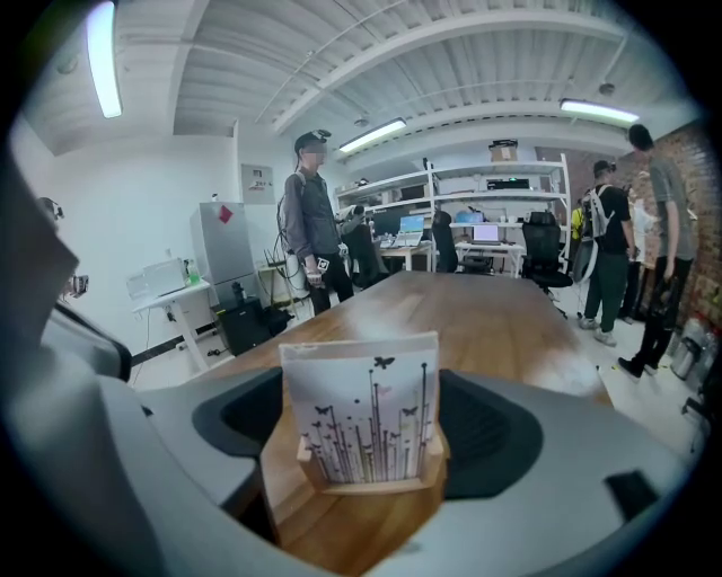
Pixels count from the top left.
**what is the distance from camera to the surface at (386,201) minus the distance to the surface at (340,236)**
114 centimetres

**Depth check: is the white card located at (361,409) in front of the surface at (490,204) from the camera's point of view?**
yes

**Estimate the distance between the camera and the surface at (386,249).**
190 centimetres

**Distance of the surface at (472,357) from the lens?**
24 centimetres

**Which one is less deep in the scene, the surface at (210,209) or the surface at (332,333)?**
the surface at (332,333)

**How distant is the white card located at (361,409) from the surface at (490,204)?**
425 centimetres

